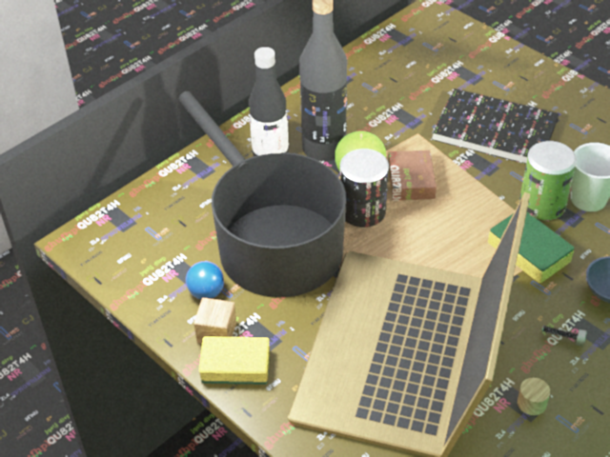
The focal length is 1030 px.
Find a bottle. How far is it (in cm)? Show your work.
Pixel: (323, 88)
Edge pixels: (300, 80), (346, 80)
Size in the image = 346 - 300 = 46 px
True size ≈ 7.3 cm
Depth = focal length × true size / size in the image = 1030 × 7.3 / 46 = 163.5 cm
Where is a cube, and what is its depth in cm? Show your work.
Pixel: (214, 319)
Edge pixels: (195, 320), (235, 320)
Size in the image = 235 - 195 = 40 px
True size ≈ 5.9 cm
Depth = focal length × true size / size in the image = 1030 × 5.9 / 40 = 151.9 cm
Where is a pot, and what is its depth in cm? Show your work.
Pixel: (274, 217)
Edge pixels: (212, 201), (333, 170)
Size in the image = √((333 - 212)² + (201 - 170)²) = 125 px
True size ≈ 19.0 cm
Depth = focal length × true size / size in the image = 1030 × 19.0 / 125 = 156.6 cm
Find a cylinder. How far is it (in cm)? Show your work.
Pixel: (533, 396)
Edge pixels: (529, 413), (538, 378)
Size in the image = √((538 - 529)² + (413 - 378)²) = 36 px
True size ≈ 4.9 cm
Depth = focal length × true size / size in the image = 1030 × 4.9 / 36 = 140.2 cm
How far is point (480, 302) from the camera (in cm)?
146.8
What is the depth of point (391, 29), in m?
2.007
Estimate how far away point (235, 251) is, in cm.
150.8
